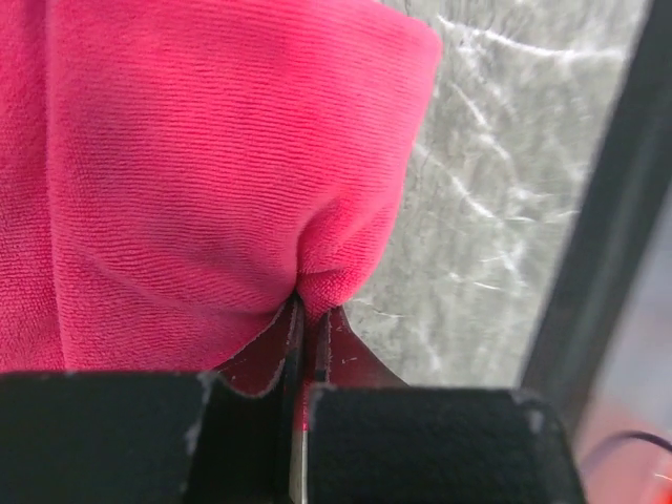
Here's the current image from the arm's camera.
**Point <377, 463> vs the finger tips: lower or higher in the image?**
lower

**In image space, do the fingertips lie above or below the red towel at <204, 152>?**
below

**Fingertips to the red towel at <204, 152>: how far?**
approx. 0.071 m

